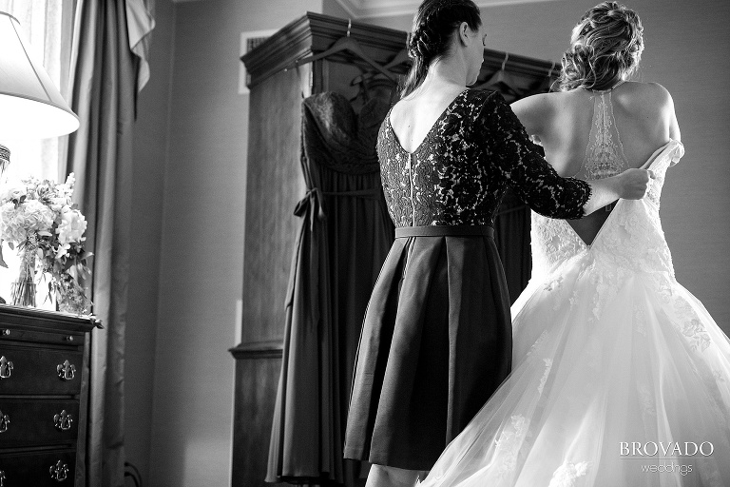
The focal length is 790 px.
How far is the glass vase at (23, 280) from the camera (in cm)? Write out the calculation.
Opposite edges: (25, 245), (23, 306)
Actual size ~ 21.2 cm
Apparent size = sqrt((25 - 23)**2 + (306 - 245)**2) = 61 px
Depth = focal length * actual size / apparent size = 790 * 21.2 / 61 = 274.6 cm
